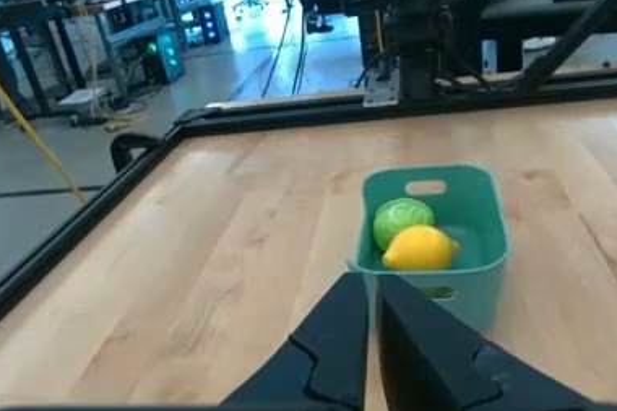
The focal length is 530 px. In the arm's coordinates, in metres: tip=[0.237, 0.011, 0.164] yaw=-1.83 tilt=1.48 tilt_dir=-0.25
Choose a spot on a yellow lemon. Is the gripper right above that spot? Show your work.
Yellow lemon: pixel (424, 250)
Going straight down, the gripper lands: below the image
Gap right in the image ≈ 0.042 m
Gap up in the image ≈ 0.233 m
Image right, in the arm's axes = (cos(yaw), sin(yaw)) = (cos(-1.83), sin(-1.83)) = (-0.256, -0.967)
Image up, in the arm's axes = (-sin(yaw), cos(yaw)) = (0.967, -0.256)
Move = gap right × image right + gap up × image up = 0.042 × (-0.256, -0.967) + 0.233 × (0.967, -0.256) = (0.215, -0.100) m
New position = tip + move = (0.237, 0.011) + (0.215, -0.100) = (0.452, -0.089) m
Length of the move = √(0.215² + (-0.100)²) = 0.237 m
Lined up (within 0.02 m)? 0.237 ≥ 0.02, so no
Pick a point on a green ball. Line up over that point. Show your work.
Green ball: pixel (403, 213)
Going straight down, the gripper lands: below the image
Gap right in the image ≈ 0.034 m
Gap up in the image ≈ 0.281 m
Image right, in the arm's axes = (cos(yaw), sin(yaw)) = (cos(-1.83), sin(-1.83)) = (-0.256, -0.967)
Image up, in the arm's axes = (-sin(yaw), cos(yaw)) = (0.967, -0.256)
Move = gap right × image right + gap up × image up = 0.034 × (-0.256, -0.967) + 0.281 × (0.967, -0.256) = (0.263, -0.105) m
New position = tip + move = (0.237, 0.011) + (0.263, -0.105) = (0.500, -0.094) m
Length of the move = √(0.263² + (-0.105)²) = 0.283 m
Lined up before moving (within 0.02 m)? 0.283 ≥ 0.02, so no
